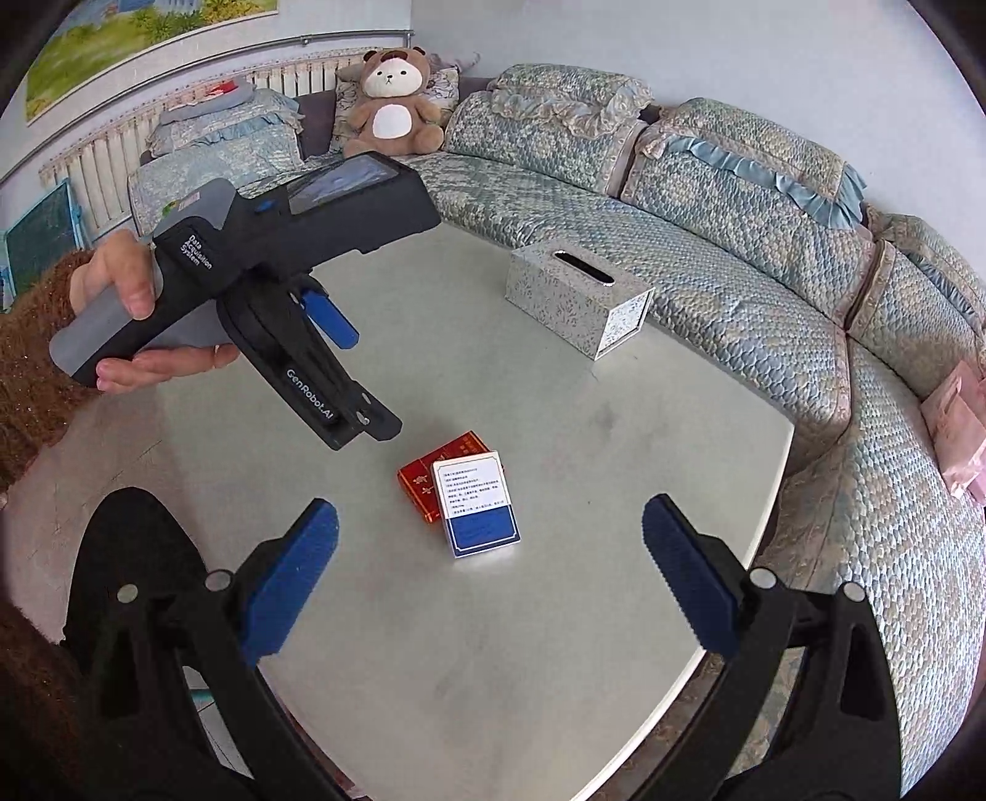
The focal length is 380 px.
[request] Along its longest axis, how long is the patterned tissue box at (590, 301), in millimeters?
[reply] That's around 213 millimeters.
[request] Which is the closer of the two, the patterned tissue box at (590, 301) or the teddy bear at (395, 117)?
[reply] The patterned tissue box is closer.
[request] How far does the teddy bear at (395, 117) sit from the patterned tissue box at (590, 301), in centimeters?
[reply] Roughly 165 centimeters.
